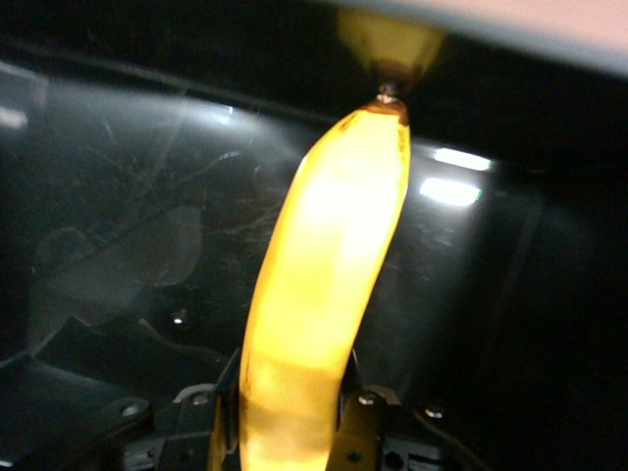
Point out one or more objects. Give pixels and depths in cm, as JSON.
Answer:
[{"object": "banana", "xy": [334, 255], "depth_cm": 10.8}, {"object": "glossy box floor", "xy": [147, 196], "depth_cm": 17.7}]

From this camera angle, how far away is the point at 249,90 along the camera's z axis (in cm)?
15.5

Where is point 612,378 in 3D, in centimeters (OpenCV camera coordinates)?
(9.4, 4.4, 12.0)

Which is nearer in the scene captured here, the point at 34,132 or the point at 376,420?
the point at 376,420

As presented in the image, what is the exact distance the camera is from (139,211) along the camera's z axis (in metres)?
0.178

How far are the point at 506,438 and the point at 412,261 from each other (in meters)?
0.082

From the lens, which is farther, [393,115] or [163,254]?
[163,254]

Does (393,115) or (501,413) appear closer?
(393,115)

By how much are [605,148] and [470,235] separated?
61 millimetres

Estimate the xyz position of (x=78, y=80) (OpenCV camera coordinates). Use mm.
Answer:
(-107, -71, 169)

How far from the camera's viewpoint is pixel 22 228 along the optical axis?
18.2 cm

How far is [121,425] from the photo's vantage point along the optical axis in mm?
103

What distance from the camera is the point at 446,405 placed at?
0.113 m

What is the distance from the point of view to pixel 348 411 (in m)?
0.111

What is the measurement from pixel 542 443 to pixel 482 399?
37 mm

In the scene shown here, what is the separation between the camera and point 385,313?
180mm

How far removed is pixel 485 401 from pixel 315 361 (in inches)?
4.15

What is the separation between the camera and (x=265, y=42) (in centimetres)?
11.1
